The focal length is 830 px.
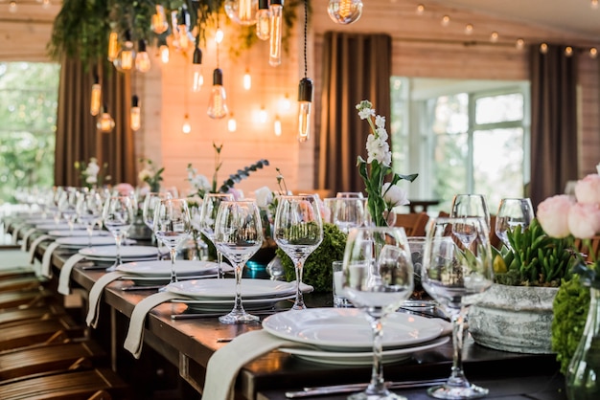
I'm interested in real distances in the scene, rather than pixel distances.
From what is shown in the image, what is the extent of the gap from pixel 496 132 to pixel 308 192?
4100mm

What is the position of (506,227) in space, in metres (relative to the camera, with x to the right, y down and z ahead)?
(0.54, 0.07, 2.15)

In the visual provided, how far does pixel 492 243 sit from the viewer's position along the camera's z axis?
3586 millimetres

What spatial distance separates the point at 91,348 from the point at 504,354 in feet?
6.40

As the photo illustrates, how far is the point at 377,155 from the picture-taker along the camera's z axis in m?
1.94

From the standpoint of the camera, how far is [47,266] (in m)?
3.39

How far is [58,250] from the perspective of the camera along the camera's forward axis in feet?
11.5

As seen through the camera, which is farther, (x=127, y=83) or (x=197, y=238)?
(x=127, y=83)

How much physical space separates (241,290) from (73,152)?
742cm

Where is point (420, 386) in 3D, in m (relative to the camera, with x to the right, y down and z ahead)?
(0.18, 0.28, 1.25)

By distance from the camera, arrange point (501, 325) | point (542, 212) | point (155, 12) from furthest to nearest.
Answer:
point (155, 12) → point (501, 325) → point (542, 212)

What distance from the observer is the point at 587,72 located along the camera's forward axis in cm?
1006

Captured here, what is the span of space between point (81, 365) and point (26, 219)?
3093mm

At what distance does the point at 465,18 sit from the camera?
31.7 feet

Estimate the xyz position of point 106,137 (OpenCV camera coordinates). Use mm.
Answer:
(-2093, -680, 8992)

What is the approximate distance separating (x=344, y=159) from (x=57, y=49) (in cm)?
327

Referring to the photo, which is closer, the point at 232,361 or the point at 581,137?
the point at 232,361

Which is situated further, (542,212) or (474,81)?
(474,81)

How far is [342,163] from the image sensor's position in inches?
361

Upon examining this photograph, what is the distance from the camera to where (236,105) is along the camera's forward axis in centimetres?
898

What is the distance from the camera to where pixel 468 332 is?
1570 millimetres

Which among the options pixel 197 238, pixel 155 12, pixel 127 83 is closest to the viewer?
pixel 197 238

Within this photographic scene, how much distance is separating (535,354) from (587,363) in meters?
0.32
